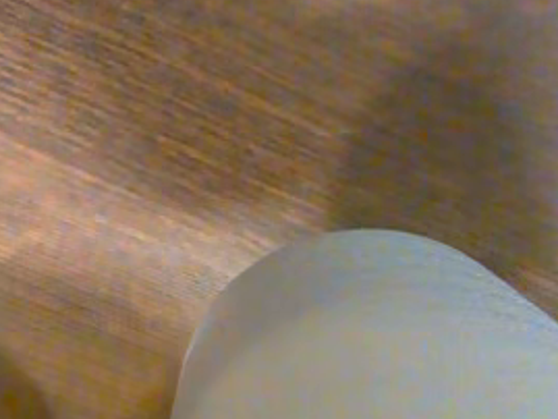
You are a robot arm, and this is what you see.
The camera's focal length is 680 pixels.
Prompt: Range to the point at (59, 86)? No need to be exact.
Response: about 13 centimetres

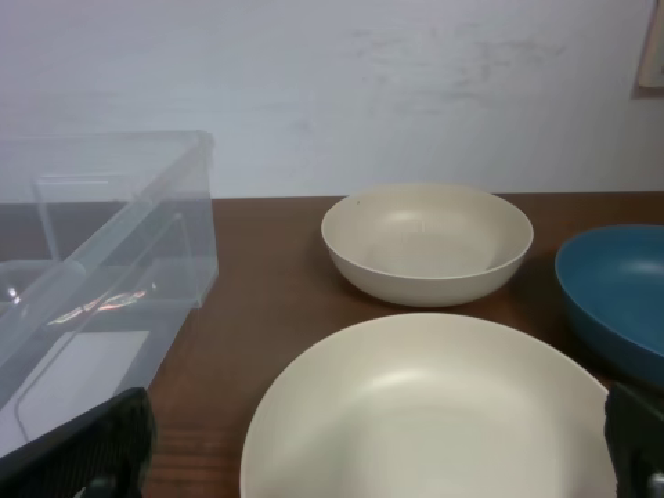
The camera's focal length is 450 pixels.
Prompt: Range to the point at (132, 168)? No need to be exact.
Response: about 44 centimetres

